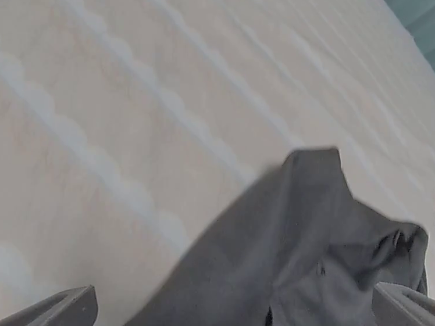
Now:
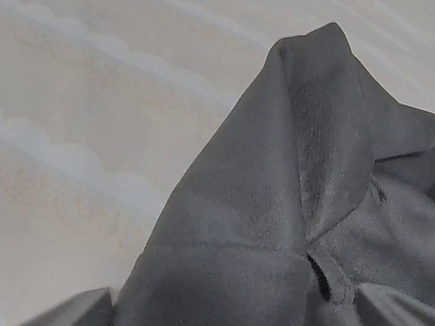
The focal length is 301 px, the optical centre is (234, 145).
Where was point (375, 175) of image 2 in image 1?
[324, 256]
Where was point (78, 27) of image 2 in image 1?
[151, 76]
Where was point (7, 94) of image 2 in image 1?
[92, 123]
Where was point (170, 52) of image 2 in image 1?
[213, 120]
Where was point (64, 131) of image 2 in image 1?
[131, 169]
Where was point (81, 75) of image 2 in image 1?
[148, 124]
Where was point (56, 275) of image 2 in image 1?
[111, 274]
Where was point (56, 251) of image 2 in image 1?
[114, 258]
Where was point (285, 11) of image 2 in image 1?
[303, 99]
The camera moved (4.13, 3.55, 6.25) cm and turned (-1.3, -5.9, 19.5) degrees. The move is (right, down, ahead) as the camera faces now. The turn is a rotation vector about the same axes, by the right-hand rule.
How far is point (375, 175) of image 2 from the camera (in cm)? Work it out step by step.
Match in image 1: (324, 256)
Lens distortion: too large to triangulate
Depth ≈ 17.3 cm
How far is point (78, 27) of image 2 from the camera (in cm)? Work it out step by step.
Match in image 1: (151, 76)
Lens distortion: too large to triangulate
Depth ≈ 16.8 cm
